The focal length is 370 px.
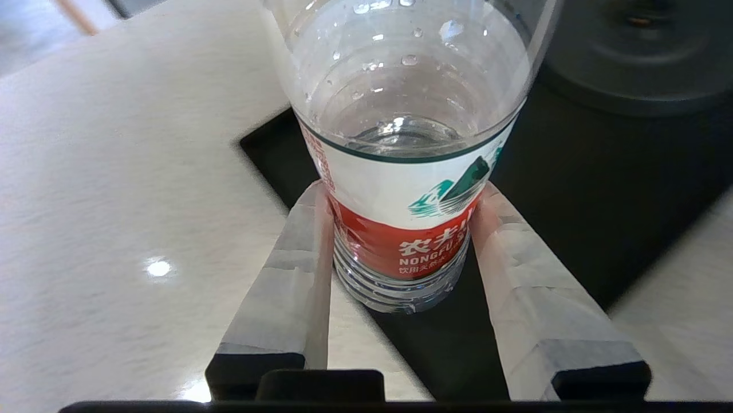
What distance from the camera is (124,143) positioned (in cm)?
38.1

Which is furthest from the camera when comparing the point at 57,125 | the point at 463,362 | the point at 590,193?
the point at 57,125

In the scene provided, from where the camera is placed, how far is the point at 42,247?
32.8 cm

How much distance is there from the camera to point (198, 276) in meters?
0.281

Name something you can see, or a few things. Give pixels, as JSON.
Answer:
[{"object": "bottle", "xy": [401, 247]}]

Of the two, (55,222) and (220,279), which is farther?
(55,222)

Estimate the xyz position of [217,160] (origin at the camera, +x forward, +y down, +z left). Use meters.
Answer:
(0.342, -0.046, 0.137)

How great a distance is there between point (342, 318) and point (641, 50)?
293 mm

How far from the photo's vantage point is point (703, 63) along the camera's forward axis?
0.262 meters

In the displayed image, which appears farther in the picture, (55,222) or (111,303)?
(55,222)

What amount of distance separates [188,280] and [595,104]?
0.333 m

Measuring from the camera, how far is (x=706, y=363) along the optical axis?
7.61 inches

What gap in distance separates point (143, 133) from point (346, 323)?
0.302m

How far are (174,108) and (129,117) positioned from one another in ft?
0.178

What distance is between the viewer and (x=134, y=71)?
1.472 feet

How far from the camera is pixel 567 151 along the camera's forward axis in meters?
0.267

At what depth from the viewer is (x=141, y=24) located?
0.501 m

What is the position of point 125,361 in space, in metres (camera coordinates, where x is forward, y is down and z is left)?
(0.257, 0.105, 0.167)
